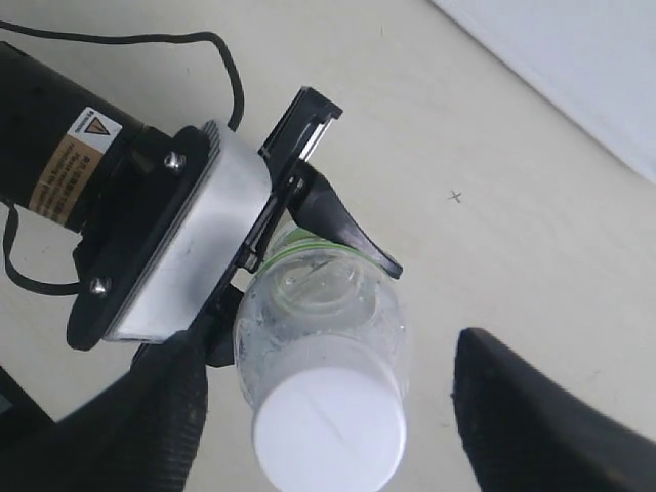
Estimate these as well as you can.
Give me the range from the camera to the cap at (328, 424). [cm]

13.0 cm.

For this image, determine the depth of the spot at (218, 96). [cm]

Estimated at 36.9 cm.

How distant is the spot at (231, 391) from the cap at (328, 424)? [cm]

Close to 25.6 cm.

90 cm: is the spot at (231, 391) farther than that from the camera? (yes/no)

No.

